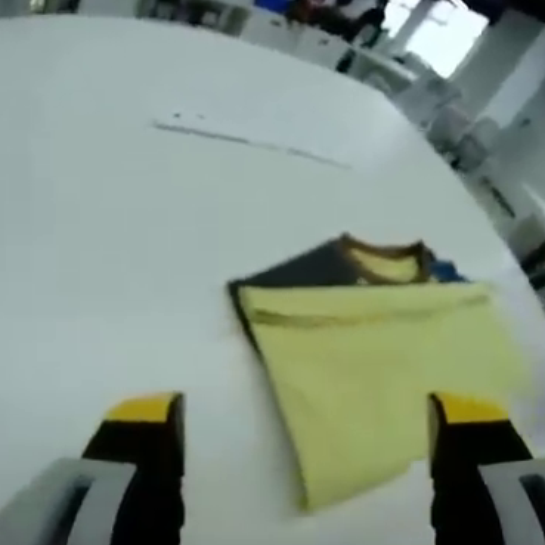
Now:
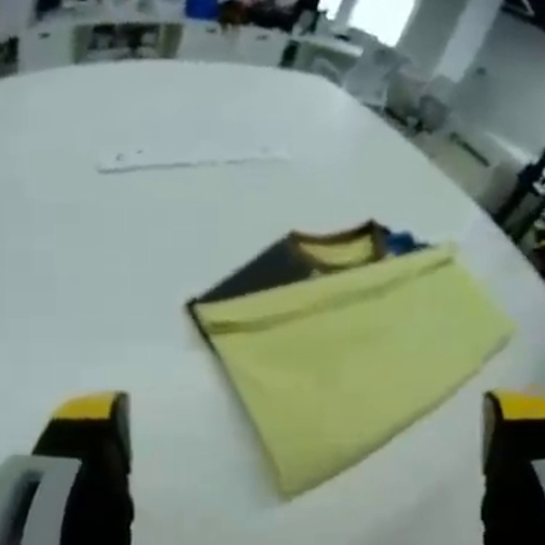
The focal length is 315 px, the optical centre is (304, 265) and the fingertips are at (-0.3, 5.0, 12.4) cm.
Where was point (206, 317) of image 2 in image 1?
[252, 302]
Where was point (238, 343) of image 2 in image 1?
[278, 337]
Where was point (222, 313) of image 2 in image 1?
[268, 302]
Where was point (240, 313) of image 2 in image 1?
[285, 306]
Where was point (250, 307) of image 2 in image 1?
[296, 302]
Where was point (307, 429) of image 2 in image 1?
[339, 441]
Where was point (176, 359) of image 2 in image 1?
[213, 343]
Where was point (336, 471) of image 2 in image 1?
[360, 490]
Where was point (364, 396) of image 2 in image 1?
[394, 417]
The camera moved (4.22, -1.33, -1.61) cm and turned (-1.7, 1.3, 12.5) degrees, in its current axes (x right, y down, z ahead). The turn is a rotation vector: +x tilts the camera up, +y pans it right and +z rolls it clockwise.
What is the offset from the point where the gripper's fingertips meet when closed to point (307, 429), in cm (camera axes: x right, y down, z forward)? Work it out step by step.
Match in image 1: (339, 441)
Lens distortion: too large to triangulate
Estimated depth ≈ 21.9 cm
Right of the camera ≈ 0.3 cm
Down from the camera ≈ 12.6 cm
From the fingertips = (right, down, depth) − fingertips = (0.3, 12.6, 21.9) − (-0.3, 5.0, 12.4) = (0.6, 7.6, 9.5) cm
Between the fingers? no
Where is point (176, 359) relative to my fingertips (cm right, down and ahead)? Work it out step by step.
Match in image 1: (213, 343)
Lens distortion: too large to triangulate
Estimated depth ≈ 22.3 cm
Right of the camera ≈ -10.0 cm
Down from the camera ≈ 7.3 cm
From the fingertips = (right, down, depth) − fingertips = (-10.0, 7.3, 22.3) − (-0.3, 5.0, 12.4) = (-9.7, 2.3, 9.9) cm
Between the fingers? no
